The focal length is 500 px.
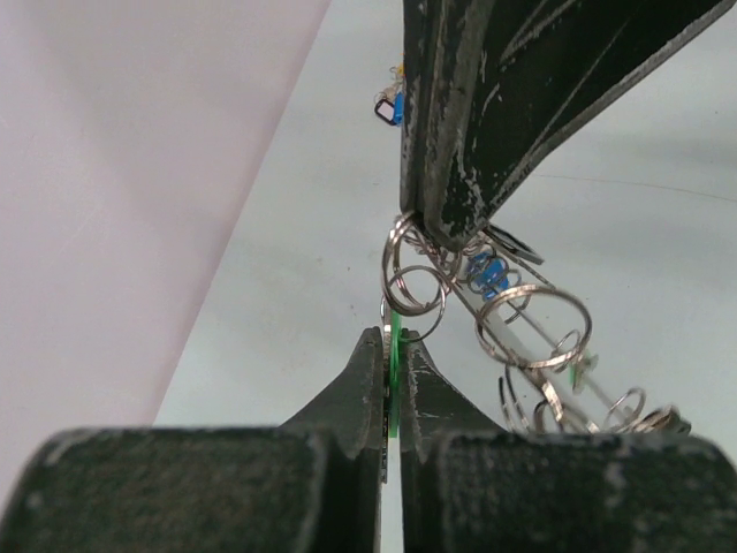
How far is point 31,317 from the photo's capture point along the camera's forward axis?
1.965 ft

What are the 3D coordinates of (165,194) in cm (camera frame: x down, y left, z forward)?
(-10.8, 26.5, 66.7)

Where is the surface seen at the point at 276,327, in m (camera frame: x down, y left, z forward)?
(0.064, 0.113, 0.626)

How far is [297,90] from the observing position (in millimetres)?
737

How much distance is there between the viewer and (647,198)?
1.283ft

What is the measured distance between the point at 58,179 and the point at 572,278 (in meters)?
0.56

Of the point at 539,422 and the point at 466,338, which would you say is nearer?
the point at 539,422

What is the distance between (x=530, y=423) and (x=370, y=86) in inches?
18.01

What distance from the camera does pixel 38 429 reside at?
63.9cm

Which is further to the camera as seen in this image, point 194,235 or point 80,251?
point 194,235

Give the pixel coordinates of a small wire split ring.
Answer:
[411, 234]

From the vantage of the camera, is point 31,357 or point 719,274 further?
point 31,357

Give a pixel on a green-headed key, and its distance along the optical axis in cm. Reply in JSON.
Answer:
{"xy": [394, 360], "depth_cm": 11.5}

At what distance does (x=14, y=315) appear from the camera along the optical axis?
586mm

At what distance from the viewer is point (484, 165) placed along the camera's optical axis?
0.10 m

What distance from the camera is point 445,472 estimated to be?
3.8 centimetres

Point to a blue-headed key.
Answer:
[488, 274]

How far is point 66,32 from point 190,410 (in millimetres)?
472

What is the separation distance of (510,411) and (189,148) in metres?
0.53

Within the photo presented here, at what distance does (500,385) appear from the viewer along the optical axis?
0.42 metres
